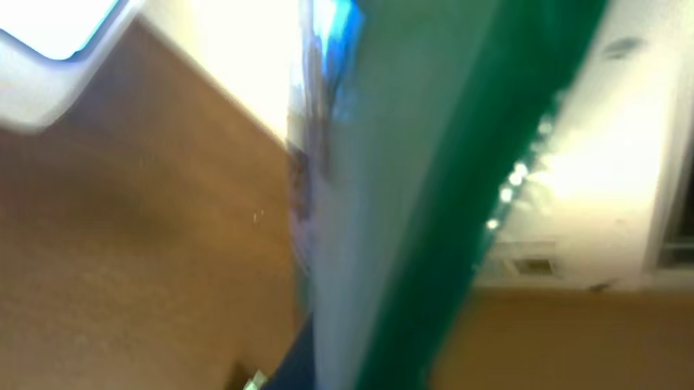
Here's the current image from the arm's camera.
(1) Which has more distance from the camera: the point at (266, 158) or the point at (27, 280)?
Solution: the point at (266, 158)
(2) Could you estimate how much farther the point at (215, 132) is from the camera than the point at (635, 96) (millimetres)? Roughly is fine.
Solution: 77 millimeters
(3) Can you see whether the point at (87, 272) or the point at (206, 193) is farther from the camera?
Solution: the point at (206, 193)
(4) Depth reading at the point at (618, 290) (millimetres)? Roughly is fine.
Solution: 581 millimeters
